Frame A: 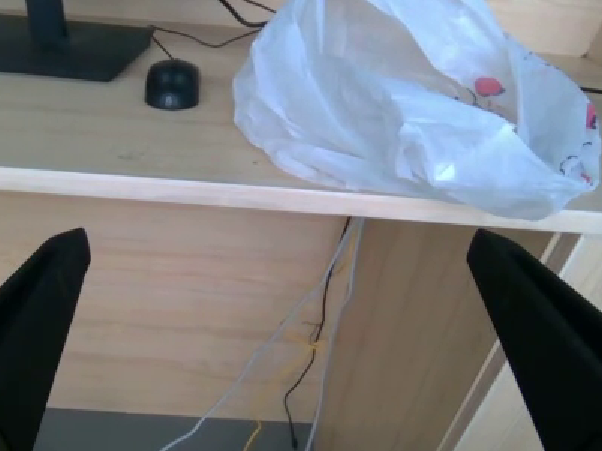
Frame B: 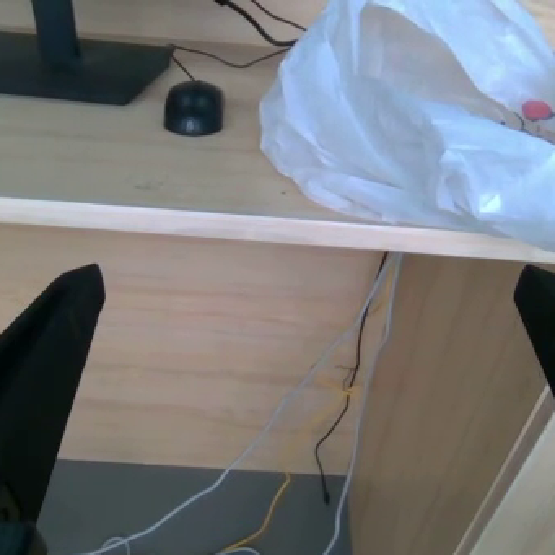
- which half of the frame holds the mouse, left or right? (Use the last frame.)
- Left.
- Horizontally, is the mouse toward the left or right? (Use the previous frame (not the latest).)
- Left.
